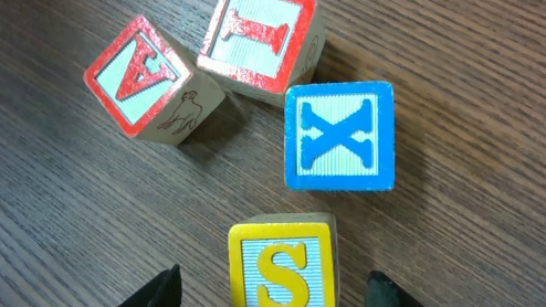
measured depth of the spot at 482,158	11.8 centimeters
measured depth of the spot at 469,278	11.7 centimeters
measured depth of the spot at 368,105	9.8 centimeters
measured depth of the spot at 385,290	7.9 centimeters
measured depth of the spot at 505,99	11.8 centimeters
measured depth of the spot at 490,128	11.9 centimeters
